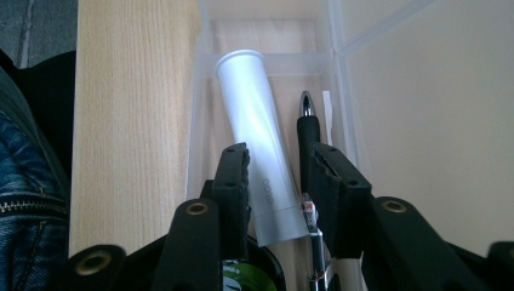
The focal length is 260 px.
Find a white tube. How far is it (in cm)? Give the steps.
Location: (279, 221)
Edges: (236, 51), (283, 240)
Size in the image = √((283 - 236)² + (240 - 51)²) = 195 px
Actual size ≈ 9.3 cm
Distance = focal length · actual size / size in the image = 260 · 9.3 / 195 = 12.4 cm
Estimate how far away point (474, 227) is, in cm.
12.8
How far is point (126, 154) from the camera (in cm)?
13.9
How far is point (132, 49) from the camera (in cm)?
15.8
